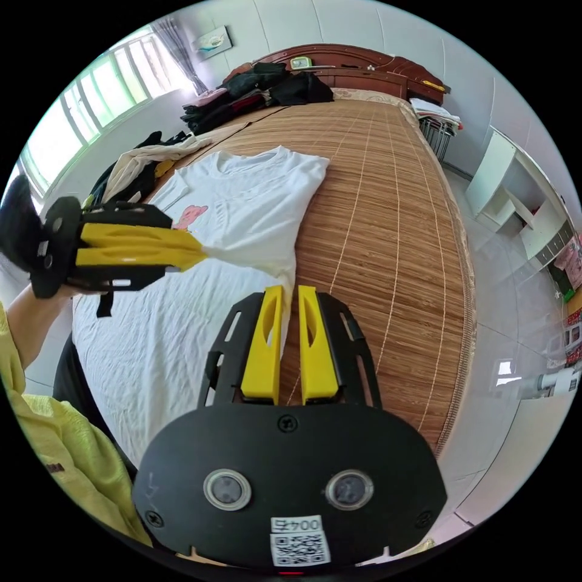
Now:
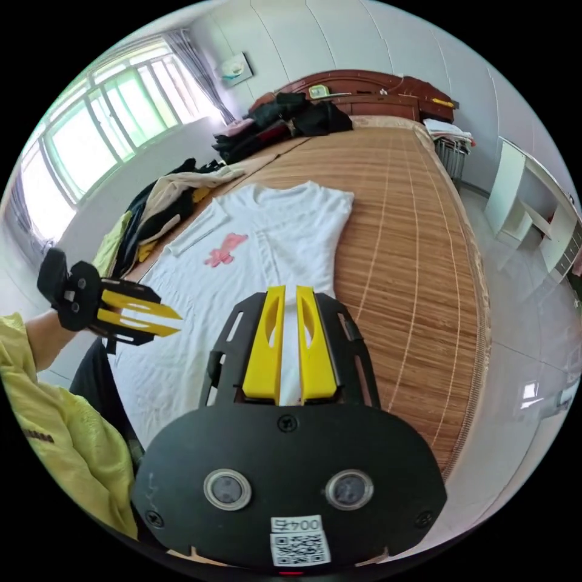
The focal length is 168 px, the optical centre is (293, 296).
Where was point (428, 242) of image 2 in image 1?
[410, 214]
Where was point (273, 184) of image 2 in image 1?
[240, 151]
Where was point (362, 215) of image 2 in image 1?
[337, 182]
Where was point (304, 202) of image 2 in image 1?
[272, 168]
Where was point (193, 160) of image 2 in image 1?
[159, 133]
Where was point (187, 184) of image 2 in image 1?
[149, 158]
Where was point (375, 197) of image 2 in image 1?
[352, 164]
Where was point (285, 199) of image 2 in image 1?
[251, 166]
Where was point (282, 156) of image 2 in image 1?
[254, 124]
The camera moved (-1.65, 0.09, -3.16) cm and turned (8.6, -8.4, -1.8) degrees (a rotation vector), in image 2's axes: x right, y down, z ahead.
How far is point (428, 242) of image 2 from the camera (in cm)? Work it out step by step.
Match in image 1: (410, 214)
Lens distortion: too large to triangulate
Depth by eye ≈ 22.4 cm
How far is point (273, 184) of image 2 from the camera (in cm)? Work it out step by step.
Match in image 1: (240, 151)
Lens distortion: too large to triangulate
Depth by eye ≈ 48.8 cm
